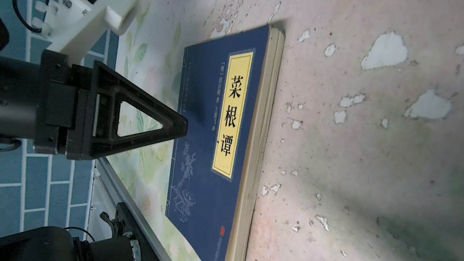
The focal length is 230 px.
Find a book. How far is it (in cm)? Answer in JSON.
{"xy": [229, 66], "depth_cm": 19.1}
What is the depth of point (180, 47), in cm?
27.0
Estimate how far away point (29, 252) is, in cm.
24.1
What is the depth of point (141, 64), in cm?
35.6
